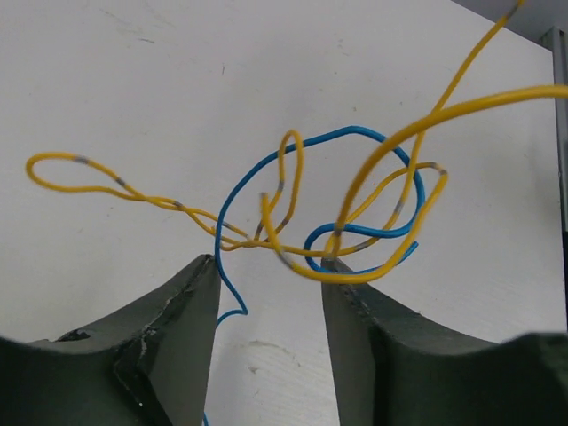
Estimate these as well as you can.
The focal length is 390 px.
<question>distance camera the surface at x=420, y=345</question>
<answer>Approx. 65 mm.</answer>
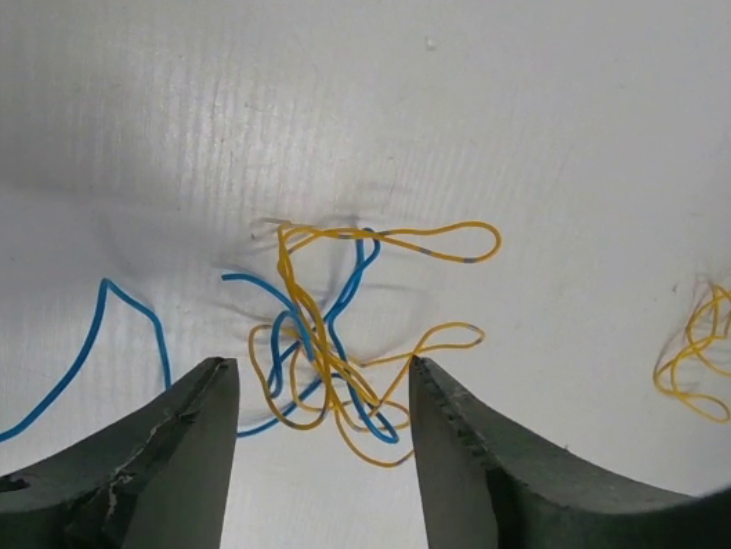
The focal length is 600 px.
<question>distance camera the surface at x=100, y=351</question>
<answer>Approx. 177 mm.</answer>
